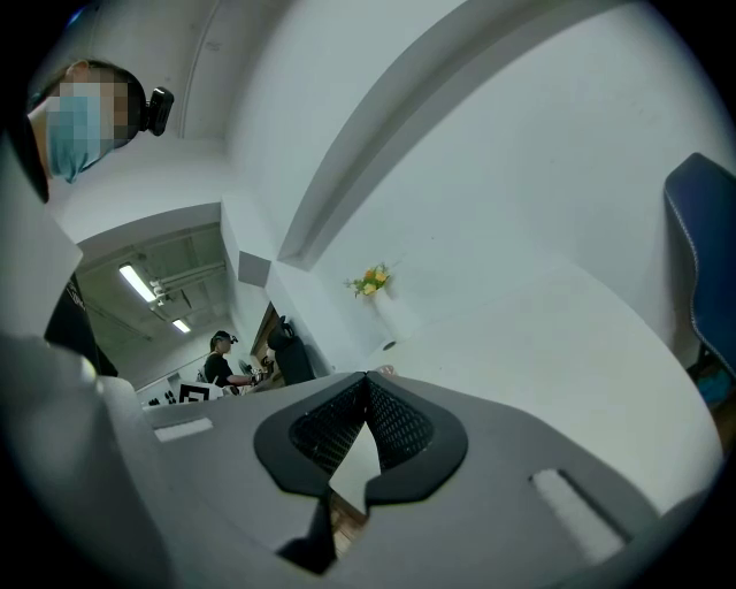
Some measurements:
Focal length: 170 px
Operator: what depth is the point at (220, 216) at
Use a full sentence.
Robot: The distance from the camera to the point at (220, 216) is 41.9 inches.
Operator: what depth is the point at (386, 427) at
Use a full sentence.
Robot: The distance from the camera to the point at (386, 427) is 3.1 inches.
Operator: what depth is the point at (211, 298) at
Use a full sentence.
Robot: The distance from the camera to the point at (211, 298) is 140.2 inches.
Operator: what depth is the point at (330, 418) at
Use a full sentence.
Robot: The distance from the camera to the point at (330, 418) is 2.9 inches.
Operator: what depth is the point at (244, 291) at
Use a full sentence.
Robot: The distance from the camera to the point at (244, 291) is 83.0 inches.
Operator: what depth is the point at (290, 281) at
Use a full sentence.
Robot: The distance from the camera to the point at (290, 281) is 39.1 inches.
